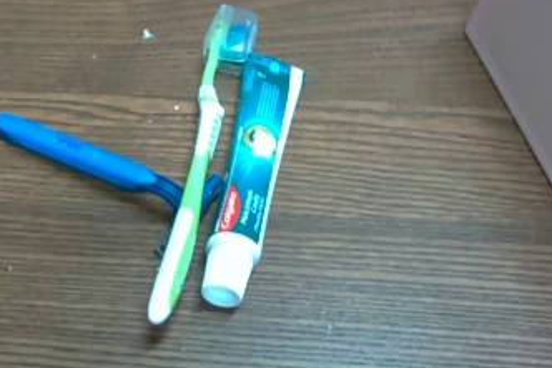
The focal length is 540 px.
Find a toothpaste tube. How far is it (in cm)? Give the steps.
Location: (271, 87)
Endpoints: (226, 178), (273, 188)
Size in pixels = sqrt((273 - 226)**2 + (188 - 178)**2) = 48 px
True size ~ 2.1 cm
Distance = focal length * true size / size in pixels = 540 * 2.1 / 48 = 23.6 cm
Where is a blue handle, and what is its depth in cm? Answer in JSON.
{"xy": [20, 132], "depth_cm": 24.7}
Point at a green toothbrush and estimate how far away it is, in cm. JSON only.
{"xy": [235, 25], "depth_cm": 28.4}
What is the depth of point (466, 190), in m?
0.245
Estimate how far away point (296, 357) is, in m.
0.202
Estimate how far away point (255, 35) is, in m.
0.290
